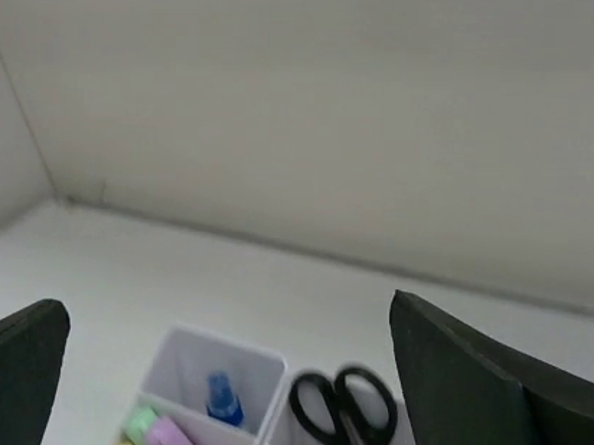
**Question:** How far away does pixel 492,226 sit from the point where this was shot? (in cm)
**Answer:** 58 cm.

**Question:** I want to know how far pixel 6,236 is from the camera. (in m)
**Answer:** 0.78 m.

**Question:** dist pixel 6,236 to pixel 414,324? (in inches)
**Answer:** 31 in.

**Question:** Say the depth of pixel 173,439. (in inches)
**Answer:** 14 in.

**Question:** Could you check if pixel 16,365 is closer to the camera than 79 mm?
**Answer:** No.

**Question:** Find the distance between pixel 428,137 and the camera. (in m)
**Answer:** 0.56 m.

